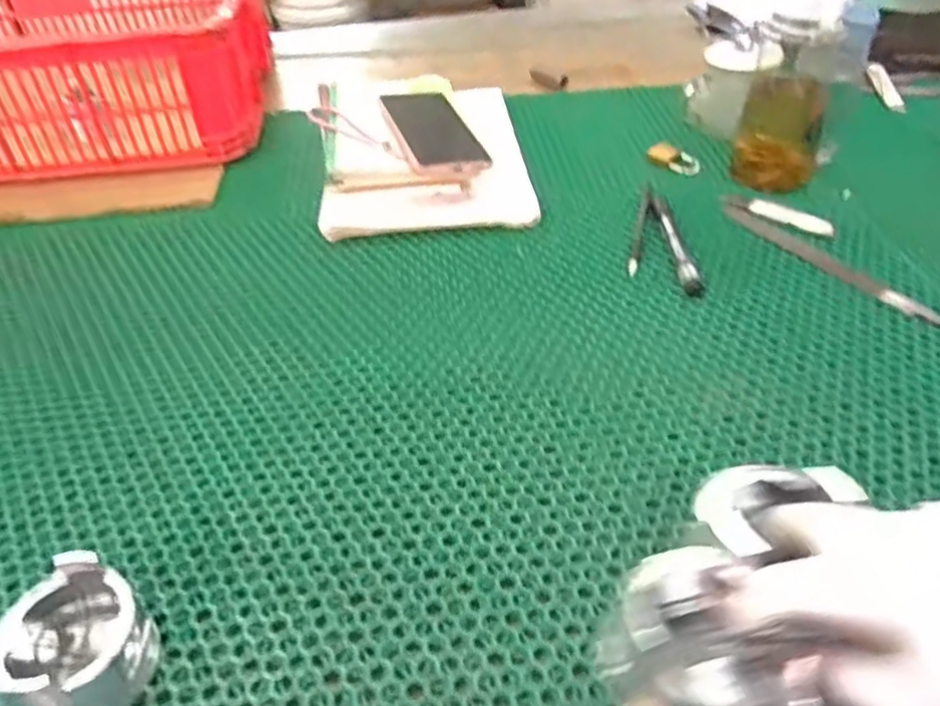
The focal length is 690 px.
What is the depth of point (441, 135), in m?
0.706
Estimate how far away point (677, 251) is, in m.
0.615
